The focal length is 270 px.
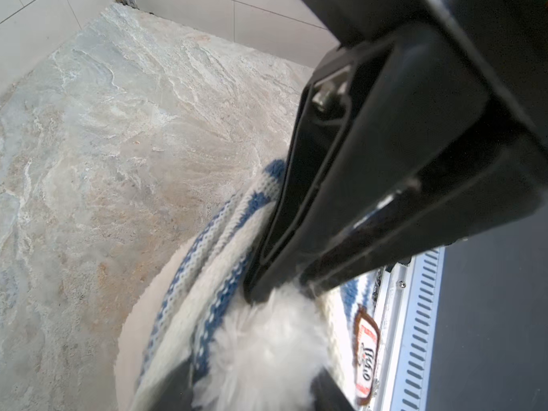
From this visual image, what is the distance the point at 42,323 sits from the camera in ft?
1.05

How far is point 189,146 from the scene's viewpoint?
0.49 meters

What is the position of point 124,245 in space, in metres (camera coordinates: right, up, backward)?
(-0.229, -0.058, -0.385)

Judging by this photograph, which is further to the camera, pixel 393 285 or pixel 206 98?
pixel 206 98

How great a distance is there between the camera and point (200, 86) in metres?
0.56

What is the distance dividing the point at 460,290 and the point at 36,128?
0.76 m

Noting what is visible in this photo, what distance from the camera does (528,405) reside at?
1.165 ft

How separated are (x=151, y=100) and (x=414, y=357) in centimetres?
60.4

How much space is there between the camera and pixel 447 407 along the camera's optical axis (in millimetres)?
341

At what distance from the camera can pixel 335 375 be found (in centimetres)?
8.3

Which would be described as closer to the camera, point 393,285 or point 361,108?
point 361,108

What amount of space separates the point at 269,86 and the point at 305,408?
0.59 metres

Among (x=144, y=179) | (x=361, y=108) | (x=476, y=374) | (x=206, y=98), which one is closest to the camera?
(x=361, y=108)

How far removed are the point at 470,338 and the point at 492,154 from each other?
0.43 metres

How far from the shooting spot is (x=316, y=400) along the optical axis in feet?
0.24

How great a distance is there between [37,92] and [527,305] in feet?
3.00

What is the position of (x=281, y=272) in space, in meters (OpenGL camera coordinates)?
(0.002, -0.019, -0.081)

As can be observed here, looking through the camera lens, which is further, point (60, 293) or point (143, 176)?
point (143, 176)

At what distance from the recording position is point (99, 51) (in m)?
0.58

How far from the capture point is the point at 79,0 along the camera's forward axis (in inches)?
23.97

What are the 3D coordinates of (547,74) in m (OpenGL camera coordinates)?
(0.050, 0.022, -0.056)

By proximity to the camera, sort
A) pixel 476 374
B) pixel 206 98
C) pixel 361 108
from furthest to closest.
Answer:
1. pixel 206 98
2. pixel 476 374
3. pixel 361 108

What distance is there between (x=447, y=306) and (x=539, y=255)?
0.625ft
